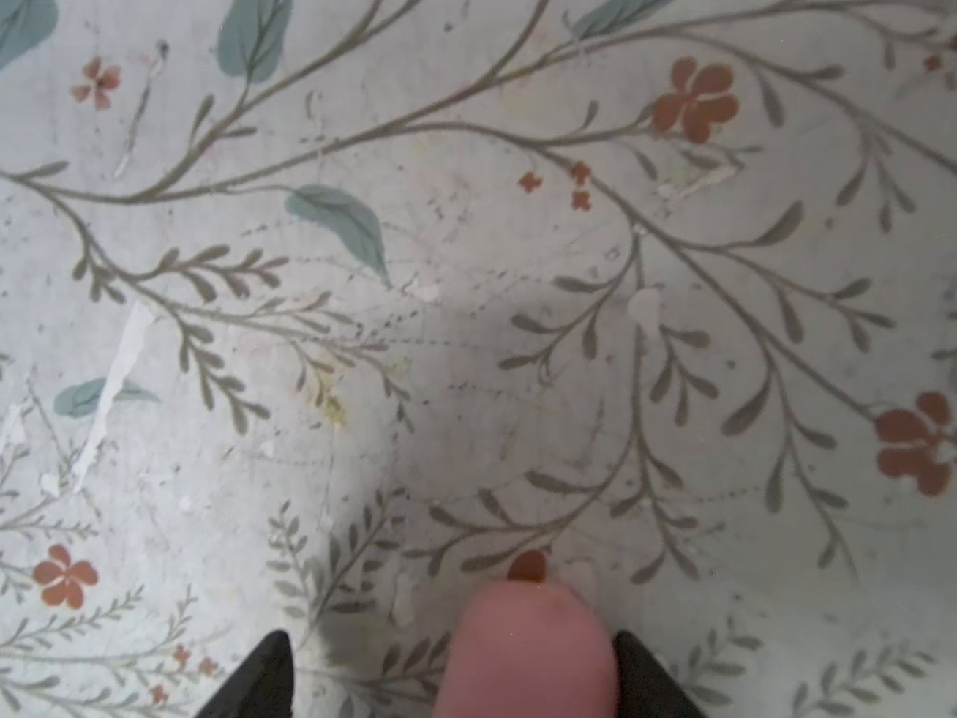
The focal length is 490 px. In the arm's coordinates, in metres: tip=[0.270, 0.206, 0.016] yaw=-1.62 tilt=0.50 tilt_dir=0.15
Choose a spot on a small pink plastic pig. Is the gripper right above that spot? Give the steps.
Small pink plastic pig: pixel (527, 701)
Going straight down, the gripper lands at: (445, 657)
Offset right in the picture ≈ 0.015 m
Offset up in the picture ≈ -0.002 m
Picture right, in the arm's axes = (cos(yaw), sin(yaw)) = (cos(-1.62), sin(-1.62)) = (-0.049, -0.999)
Picture up, in the arm's axes = (-sin(yaw), cos(yaw)) = (0.999, -0.049)
Move = offset right * picture right + offset up * picture up = 0.015 * (-0.049, -0.999) + (-0.002) * (0.999, -0.049) = (-0.003, -0.015) m
New position = tip + move = (0.270, 0.206) + (-0.003, -0.015) = (0.267, 0.191) m
Length of the move = sqrt((-0.003)^2 + (-0.015)^2) = 0.015 m
Lined up (within 0.02 m)? 0.015 < 0.02, so yes
